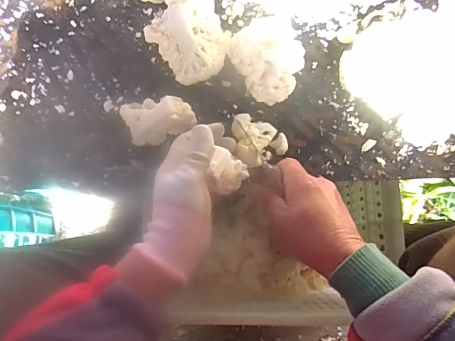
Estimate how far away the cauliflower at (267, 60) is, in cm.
43.1
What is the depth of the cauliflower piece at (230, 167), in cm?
35.1
